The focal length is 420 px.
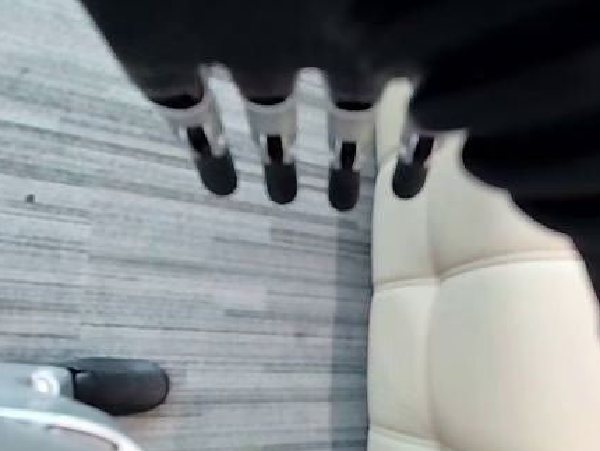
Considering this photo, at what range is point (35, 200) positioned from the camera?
0.552m

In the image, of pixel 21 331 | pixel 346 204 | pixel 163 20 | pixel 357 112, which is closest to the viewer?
pixel 163 20

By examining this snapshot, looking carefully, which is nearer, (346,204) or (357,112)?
(357,112)

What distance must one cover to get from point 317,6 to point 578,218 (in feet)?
0.208

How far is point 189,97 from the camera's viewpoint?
107 millimetres

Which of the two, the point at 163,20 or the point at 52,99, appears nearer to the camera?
the point at 163,20

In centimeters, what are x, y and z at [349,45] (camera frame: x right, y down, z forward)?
(0.8, -2.9, 7.3)

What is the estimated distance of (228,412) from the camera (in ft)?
1.810

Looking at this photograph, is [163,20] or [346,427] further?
[346,427]

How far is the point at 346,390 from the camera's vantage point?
609 mm

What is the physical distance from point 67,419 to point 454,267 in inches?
13.16

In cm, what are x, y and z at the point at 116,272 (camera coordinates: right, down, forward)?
(-23.1, 6.2, 55.4)

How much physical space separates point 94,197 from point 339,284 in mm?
353

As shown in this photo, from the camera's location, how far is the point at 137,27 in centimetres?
7.0

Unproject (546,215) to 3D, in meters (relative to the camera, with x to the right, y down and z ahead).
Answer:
(0.054, -0.002, 0.088)

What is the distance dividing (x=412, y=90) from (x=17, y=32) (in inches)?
26.73

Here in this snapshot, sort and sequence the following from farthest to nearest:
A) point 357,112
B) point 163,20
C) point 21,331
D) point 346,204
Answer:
point 21,331, point 346,204, point 357,112, point 163,20

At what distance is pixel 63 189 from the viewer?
56.5 cm

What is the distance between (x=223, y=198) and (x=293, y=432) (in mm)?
348

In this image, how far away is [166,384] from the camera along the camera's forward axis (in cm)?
53.0

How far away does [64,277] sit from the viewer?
1.758 ft

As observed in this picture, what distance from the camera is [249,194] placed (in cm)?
64.0

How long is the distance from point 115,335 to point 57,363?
6.6 cm
